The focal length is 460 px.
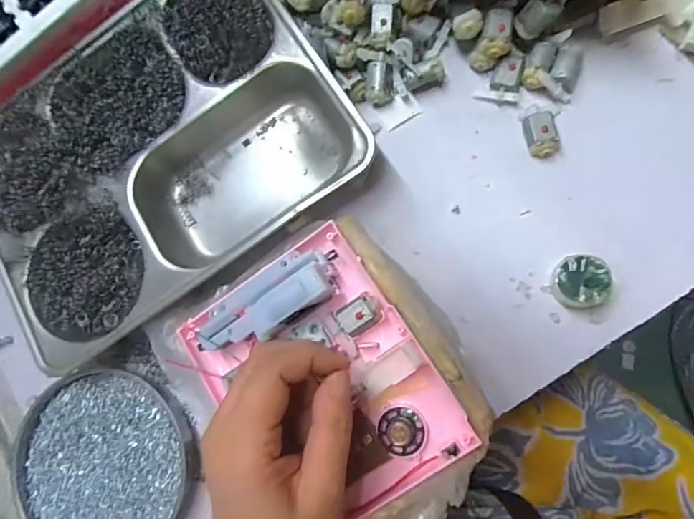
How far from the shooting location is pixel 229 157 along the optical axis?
35.7 centimetres

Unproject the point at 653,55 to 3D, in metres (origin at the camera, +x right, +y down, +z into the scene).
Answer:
(0.210, -0.140, 0.317)

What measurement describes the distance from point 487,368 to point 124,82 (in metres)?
0.337

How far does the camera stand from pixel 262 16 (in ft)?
1.076

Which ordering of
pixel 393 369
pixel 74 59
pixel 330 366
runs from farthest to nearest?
pixel 74 59
pixel 393 369
pixel 330 366

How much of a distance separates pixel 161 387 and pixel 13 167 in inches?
7.64

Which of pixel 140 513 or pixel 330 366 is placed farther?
pixel 140 513

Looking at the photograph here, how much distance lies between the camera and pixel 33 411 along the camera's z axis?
1.128 ft

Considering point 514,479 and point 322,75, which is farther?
point 514,479

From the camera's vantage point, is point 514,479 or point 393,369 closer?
point 393,369

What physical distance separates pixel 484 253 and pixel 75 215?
0.295 metres

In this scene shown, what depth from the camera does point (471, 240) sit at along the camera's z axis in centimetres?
32.5

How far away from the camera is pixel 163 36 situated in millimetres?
341

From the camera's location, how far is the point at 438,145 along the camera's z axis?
0.338m

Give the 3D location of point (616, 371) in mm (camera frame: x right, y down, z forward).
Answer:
(535, 222, 922)

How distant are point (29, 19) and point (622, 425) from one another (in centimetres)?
54.4

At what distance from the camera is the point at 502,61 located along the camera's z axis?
32.0 centimetres

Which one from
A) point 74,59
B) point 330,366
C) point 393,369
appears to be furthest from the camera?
point 74,59

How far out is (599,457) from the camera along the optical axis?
1.126 ft

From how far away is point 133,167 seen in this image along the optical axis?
0.336m

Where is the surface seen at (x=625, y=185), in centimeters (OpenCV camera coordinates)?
(18.8, -5.0, 31.3)

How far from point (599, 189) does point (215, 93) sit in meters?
0.274

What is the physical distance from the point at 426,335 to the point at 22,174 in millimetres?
307
